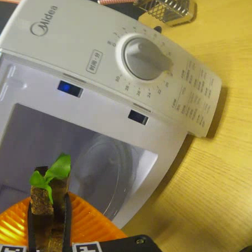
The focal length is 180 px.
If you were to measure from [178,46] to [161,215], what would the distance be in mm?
218

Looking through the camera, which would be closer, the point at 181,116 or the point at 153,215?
the point at 181,116

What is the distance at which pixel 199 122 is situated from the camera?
0.634 ft

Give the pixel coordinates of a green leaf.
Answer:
(52, 171)

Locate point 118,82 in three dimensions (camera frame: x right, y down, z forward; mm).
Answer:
(-5, -39, 142)

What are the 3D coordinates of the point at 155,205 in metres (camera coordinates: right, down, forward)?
(0.051, 0.119, 0.228)

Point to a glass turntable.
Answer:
(111, 163)

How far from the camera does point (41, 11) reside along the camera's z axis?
0.102 meters

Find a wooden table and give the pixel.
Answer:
(244, 140)

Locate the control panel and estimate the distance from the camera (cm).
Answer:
(133,57), 13.6 cm

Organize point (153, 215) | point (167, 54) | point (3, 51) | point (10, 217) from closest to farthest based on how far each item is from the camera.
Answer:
point (10, 217), point (3, 51), point (167, 54), point (153, 215)

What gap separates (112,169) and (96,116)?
136 millimetres

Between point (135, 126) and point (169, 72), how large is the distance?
72 mm

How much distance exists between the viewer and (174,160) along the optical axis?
0.806ft

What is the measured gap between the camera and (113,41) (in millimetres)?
131

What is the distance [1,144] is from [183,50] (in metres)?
0.210

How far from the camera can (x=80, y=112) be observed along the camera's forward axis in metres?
0.166

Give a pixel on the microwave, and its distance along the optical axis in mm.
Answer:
(78, 102), 162 mm

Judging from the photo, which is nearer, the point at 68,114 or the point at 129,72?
the point at 129,72

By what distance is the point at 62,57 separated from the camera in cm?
11.8

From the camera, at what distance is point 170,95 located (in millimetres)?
167

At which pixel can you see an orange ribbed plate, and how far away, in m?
(88, 223), 0.087 m

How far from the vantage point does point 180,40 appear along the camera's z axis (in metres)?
0.338
